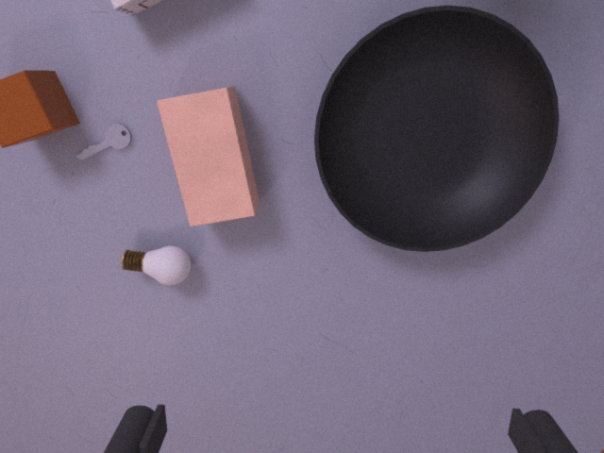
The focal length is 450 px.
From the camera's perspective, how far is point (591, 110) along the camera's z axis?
0.341 meters

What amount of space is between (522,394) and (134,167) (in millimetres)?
399

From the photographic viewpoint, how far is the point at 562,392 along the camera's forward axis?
0.423 m

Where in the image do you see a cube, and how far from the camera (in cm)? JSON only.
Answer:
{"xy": [33, 107], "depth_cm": 30.3}

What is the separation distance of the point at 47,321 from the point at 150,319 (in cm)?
9.1

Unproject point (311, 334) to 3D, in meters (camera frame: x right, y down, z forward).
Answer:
(0.009, 0.096, 0.404)

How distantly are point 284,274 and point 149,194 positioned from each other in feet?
0.418

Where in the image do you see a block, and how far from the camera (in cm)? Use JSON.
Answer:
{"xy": [210, 156], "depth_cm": 31.5}

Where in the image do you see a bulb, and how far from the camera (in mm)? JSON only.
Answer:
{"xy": [159, 263], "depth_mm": 351}

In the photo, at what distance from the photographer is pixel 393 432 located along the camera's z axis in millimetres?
438

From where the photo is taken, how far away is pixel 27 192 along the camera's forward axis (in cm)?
36.3

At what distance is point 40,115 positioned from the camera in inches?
11.99

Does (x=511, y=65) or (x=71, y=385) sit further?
(x=71, y=385)

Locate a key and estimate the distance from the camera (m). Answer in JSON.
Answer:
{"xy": [110, 140], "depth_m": 0.346}

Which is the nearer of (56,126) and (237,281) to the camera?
(56,126)

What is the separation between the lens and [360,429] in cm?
43.7

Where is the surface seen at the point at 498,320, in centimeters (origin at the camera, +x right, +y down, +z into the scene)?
(17.3, 8.2, 39.9)

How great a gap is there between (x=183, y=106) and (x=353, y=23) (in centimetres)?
13.3

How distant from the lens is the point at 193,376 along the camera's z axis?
1.372 feet

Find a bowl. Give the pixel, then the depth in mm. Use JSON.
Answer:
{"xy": [436, 128], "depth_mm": 342}

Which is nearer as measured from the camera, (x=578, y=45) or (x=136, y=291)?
(x=578, y=45)

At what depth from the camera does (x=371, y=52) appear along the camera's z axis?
0.306 m
